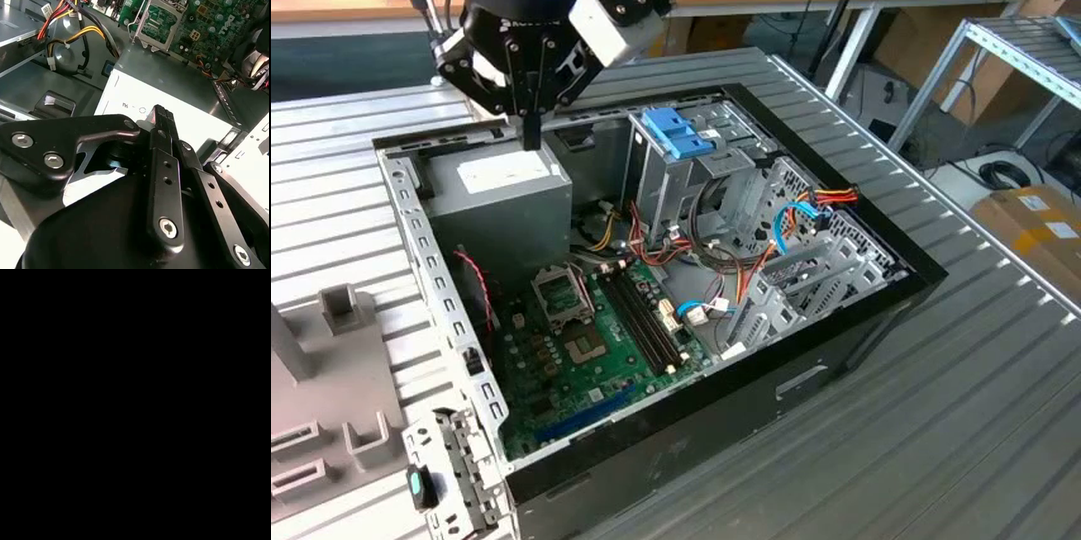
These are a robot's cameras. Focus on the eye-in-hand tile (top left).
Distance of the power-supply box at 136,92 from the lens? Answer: 0.20 m
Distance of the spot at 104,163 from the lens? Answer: 0.11 m
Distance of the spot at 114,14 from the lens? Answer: 0.29 m
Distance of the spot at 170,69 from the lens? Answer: 0.27 m
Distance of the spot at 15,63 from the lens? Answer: 0.26 m
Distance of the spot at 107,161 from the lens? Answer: 0.11 m
